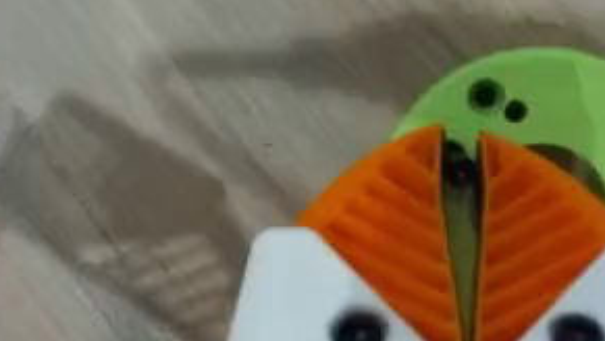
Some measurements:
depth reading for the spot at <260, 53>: 0.226m
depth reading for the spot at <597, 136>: 0.185m
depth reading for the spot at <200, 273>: 0.239m
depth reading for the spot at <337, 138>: 0.225m
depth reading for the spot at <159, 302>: 0.243m
